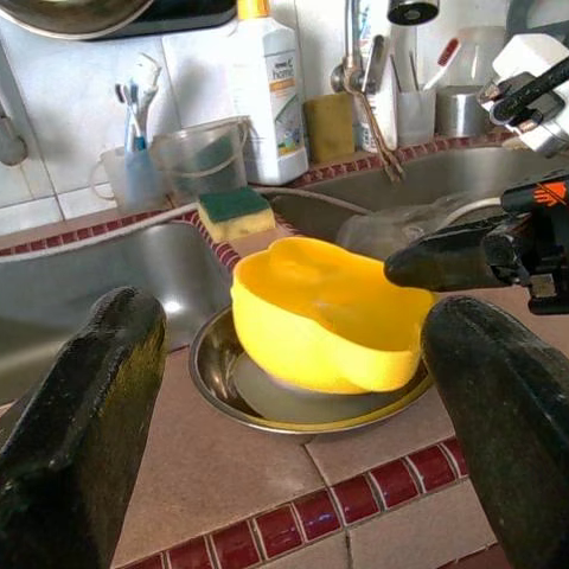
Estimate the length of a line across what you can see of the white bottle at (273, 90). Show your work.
Actual size ≈ 8.5 cm
Endpoints: (232, 94), (298, 89)
Apparent size = √((298 - 232)² + (94 - 89)²) = 66 px
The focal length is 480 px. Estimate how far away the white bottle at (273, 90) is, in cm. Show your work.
Distance from the camera = focal length × actual size / apparent size = 480 × 8.5 / 66 = 61.8 cm
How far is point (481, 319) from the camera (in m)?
0.086
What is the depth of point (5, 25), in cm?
55.5
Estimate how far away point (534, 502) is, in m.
0.068
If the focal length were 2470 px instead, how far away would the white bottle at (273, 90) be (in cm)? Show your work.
Distance from the camera = focal length × actual size / apparent size = 2470 × 8.5 / 66 = 318.1 cm
